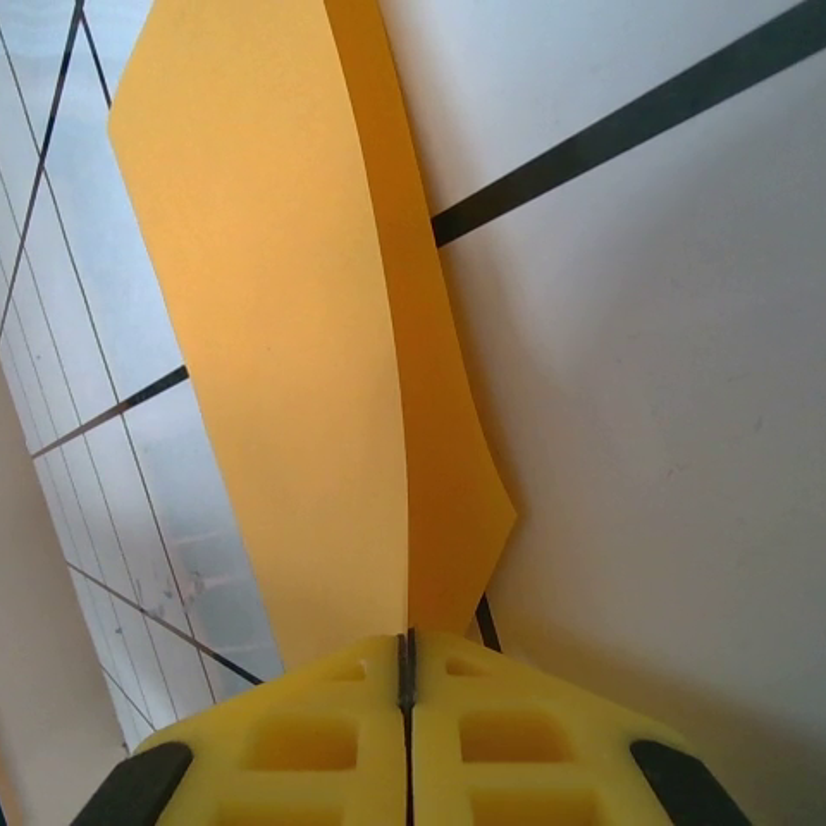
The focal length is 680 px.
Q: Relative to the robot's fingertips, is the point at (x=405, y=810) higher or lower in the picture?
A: lower
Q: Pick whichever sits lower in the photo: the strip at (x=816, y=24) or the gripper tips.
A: the gripper tips
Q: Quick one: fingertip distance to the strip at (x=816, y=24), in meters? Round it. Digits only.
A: 0.08
